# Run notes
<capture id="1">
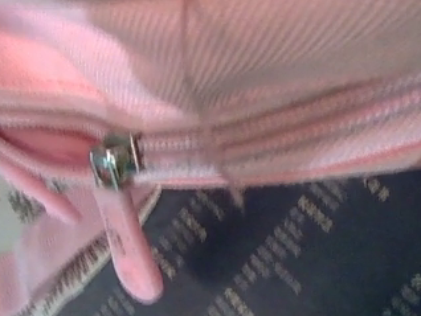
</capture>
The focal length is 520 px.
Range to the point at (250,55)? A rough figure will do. 0.08 m.
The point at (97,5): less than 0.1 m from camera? Yes.
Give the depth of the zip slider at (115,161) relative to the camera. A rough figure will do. 0.11 m.
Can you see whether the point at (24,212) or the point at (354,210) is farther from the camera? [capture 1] The point at (24,212).
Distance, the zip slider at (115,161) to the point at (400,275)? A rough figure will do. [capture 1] 0.06 m.
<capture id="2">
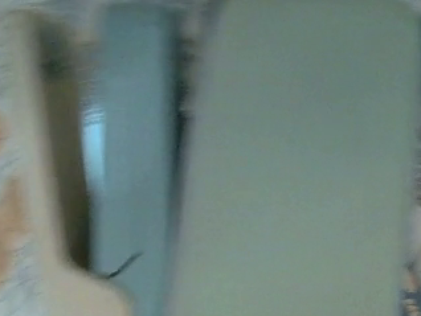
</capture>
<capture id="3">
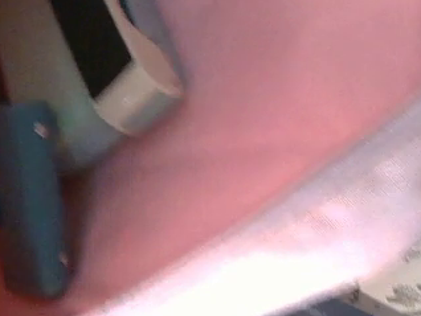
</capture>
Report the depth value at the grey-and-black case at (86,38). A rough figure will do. 0.27 m.
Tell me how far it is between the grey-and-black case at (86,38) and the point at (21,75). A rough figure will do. 0.05 m.
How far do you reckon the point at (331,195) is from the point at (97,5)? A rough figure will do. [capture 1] 0.07 m.
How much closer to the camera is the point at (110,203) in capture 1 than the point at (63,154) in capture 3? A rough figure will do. 0.16 m.
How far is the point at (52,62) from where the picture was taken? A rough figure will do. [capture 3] 0.28 m.
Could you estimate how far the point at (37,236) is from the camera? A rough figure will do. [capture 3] 0.25 m.
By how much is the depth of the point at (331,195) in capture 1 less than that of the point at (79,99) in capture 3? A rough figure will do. 0.14 m.
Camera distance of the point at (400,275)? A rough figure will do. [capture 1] 0.11 m.
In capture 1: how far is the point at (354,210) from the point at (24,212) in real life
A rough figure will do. 0.13 m.
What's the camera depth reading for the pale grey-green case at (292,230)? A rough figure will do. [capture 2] 0.16 m.
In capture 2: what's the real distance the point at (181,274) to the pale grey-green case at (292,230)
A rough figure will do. 0.04 m.
